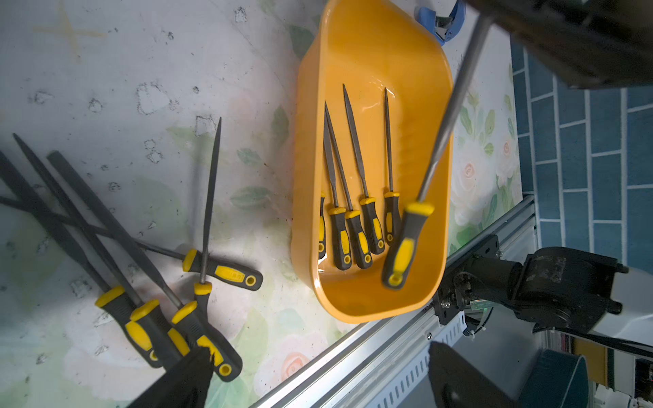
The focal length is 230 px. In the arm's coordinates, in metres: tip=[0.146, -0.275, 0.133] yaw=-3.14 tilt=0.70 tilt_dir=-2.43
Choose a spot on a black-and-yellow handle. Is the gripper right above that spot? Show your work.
Black-and-yellow handle: at (189, 319)
Going straight down, the gripper lands at: (249, 277)
Gap right in the picture ~ -0.042 m
Gap up in the picture ~ -0.018 m
Picture right, in the arm's axes = (cos(yaw), sin(yaw)) = (cos(-3.14), sin(-3.14)) = (-1.000, -0.002)
Picture up, in the arm's axes = (-sin(yaw), cos(yaw)) = (0.002, -1.000)
Move = gap right * picture right + gap up * picture up = -0.042 * (-1.000, -0.002) + (-0.018) * (0.002, -1.000) = (0.042, 0.018) m
New position = tip + move = (0.146, -0.275) + (0.042, 0.018) = (0.188, -0.257) m
Distance to move = sqrt(0.042**2 + 0.018**2) = 0.046 m
Lined up (within 0.02 m)? 0.046 >= 0.02, so no
